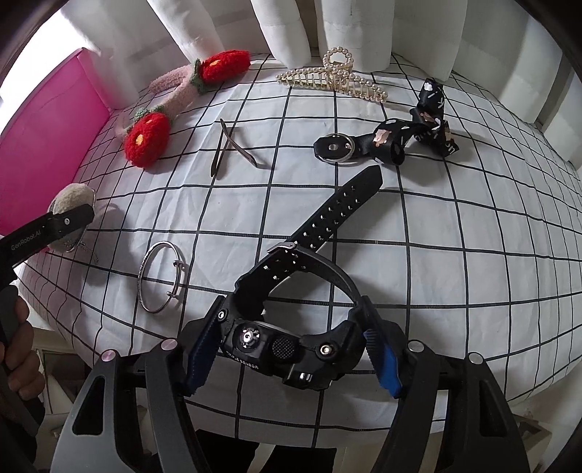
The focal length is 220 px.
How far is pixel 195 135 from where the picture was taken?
0.616ft

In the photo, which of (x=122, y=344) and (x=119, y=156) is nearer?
(x=122, y=344)

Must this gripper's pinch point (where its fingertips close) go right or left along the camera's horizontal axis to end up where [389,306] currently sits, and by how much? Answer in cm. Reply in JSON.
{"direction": "right", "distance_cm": 5.5}

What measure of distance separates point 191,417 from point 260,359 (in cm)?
9.9

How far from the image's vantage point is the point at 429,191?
0.138 metres

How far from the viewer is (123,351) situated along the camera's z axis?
0.406 ft

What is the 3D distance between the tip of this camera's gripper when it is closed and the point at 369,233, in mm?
66

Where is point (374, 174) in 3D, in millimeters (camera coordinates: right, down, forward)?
(53, -47, 132)

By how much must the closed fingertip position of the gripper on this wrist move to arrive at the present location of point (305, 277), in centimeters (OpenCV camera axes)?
(0.7, -1.9, 0.1)

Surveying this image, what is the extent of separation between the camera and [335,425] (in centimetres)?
9.7

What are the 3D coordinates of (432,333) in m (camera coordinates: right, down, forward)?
(0.084, 0.052, 0.108)

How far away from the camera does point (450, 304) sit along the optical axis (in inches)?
4.40

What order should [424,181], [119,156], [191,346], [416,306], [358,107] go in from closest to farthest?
[191,346] < [416,306] < [424,181] < [358,107] < [119,156]

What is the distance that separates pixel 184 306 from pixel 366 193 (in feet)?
0.456

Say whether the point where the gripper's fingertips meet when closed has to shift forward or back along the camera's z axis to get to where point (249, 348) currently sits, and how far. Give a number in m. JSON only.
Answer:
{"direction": "back", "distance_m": 0.058}

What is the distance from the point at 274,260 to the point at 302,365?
0.191 ft

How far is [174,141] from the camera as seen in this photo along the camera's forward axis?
0.630ft

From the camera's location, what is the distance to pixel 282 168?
15.9cm

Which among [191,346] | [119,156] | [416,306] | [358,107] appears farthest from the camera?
[119,156]

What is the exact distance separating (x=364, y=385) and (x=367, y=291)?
2.18 inches

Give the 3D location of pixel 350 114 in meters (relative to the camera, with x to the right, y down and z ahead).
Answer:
(0.053, -0.121, 0.172)

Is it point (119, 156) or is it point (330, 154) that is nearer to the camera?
point (330, 154)

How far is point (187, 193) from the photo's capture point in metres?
0.163

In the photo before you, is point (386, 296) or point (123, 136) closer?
point (386, 296)

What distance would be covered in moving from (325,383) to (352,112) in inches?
8.14

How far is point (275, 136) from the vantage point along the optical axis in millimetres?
172
